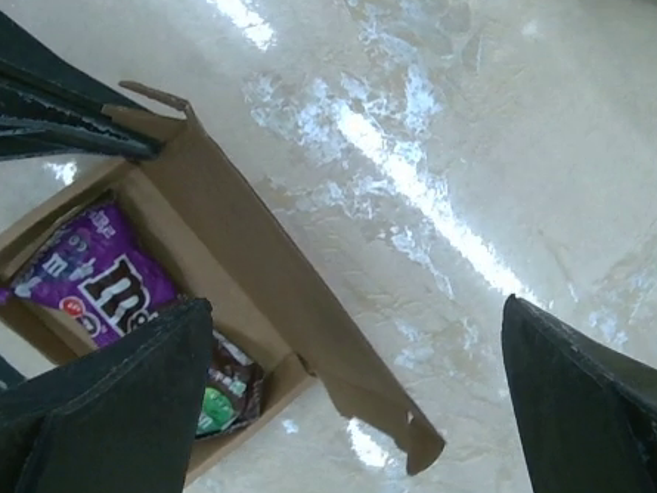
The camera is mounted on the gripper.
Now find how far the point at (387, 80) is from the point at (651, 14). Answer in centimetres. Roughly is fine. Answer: 15 cm.
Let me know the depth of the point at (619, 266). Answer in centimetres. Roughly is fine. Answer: 30 cm.
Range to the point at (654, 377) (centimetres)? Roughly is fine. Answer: 9 cm.
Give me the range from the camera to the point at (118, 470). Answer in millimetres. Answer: 93 mm.
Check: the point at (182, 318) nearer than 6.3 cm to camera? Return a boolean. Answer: False
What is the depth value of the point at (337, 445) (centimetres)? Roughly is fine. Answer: 31 cm.
